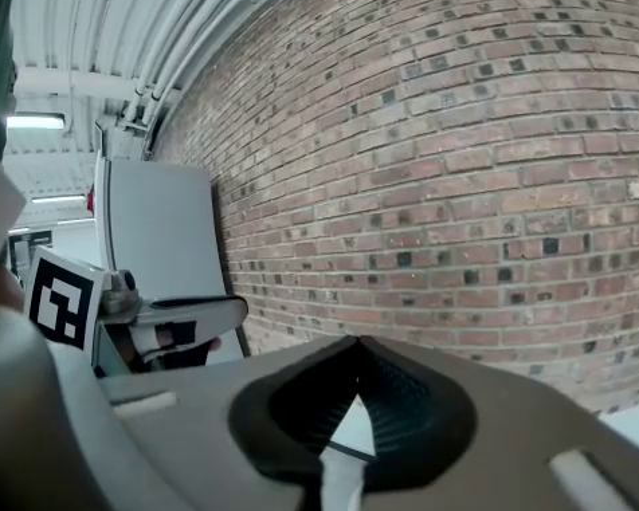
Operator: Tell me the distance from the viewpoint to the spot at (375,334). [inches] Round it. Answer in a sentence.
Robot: The camera sees the spot at (375,334) at a depth of 25 inches.
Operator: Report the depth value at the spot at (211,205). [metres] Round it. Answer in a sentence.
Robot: The spot at (211,205) lies at roughly 1.02 metres from the camera.
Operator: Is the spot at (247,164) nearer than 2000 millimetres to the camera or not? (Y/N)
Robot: Y
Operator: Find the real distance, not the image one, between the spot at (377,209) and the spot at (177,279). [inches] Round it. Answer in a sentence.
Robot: Going straight from the spot at (377,209) to the spot at (177,279) covers 36 inches.
